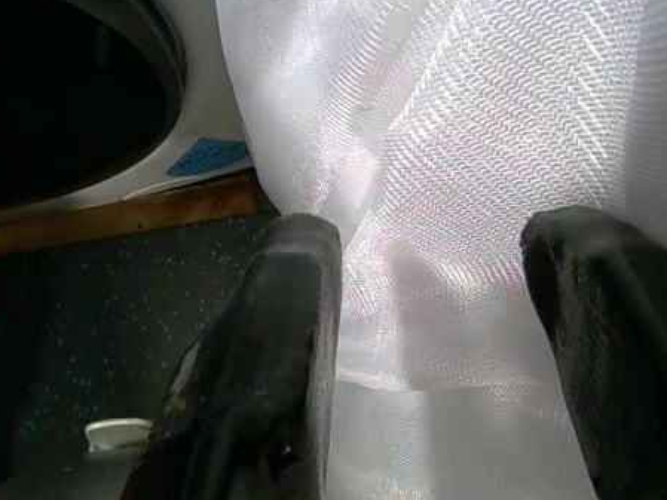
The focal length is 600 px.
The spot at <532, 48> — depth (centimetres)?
9.0 cm
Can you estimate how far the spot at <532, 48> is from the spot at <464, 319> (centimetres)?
6.8 cm
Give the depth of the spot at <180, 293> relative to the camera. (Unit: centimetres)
65.7 cm
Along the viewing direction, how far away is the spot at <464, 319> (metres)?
0.139 m
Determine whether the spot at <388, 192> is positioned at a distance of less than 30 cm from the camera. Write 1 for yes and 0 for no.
1
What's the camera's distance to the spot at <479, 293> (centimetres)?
12.9 cm
